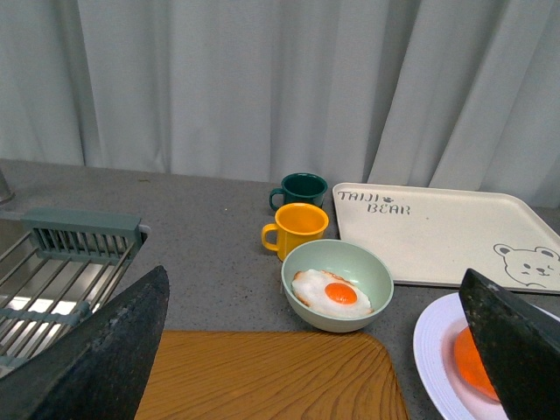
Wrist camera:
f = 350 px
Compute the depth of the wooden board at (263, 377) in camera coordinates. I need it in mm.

The depth is 356 millimeters.

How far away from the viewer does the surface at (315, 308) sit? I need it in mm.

Estimated at 413 millimeters.

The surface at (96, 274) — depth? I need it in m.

Estimated at 0.579 meters.

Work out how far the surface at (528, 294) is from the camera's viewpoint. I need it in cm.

The surface at (528, 294) sits about 50.1 centimeters away.

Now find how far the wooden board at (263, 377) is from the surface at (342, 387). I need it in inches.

Roughly 3.2 inches.

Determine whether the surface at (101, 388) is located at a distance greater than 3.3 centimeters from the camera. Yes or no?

yes

